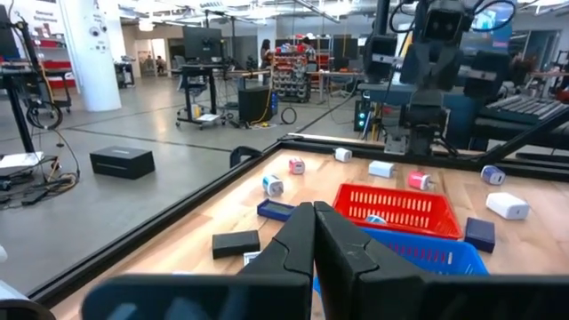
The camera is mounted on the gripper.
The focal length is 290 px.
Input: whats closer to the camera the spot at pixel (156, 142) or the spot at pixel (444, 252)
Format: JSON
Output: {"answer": "spot at pixel (444, 252)"}
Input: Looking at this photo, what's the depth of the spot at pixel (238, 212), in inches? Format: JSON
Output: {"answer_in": 19.1}
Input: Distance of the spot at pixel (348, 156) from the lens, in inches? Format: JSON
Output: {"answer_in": 28.5}
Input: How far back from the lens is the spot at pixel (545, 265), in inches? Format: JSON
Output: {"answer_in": 14.3}
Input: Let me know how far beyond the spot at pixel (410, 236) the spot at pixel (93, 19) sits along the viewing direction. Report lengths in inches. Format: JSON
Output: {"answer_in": 161.3}
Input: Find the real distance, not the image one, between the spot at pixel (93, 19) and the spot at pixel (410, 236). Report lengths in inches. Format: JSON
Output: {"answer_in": 222.5}
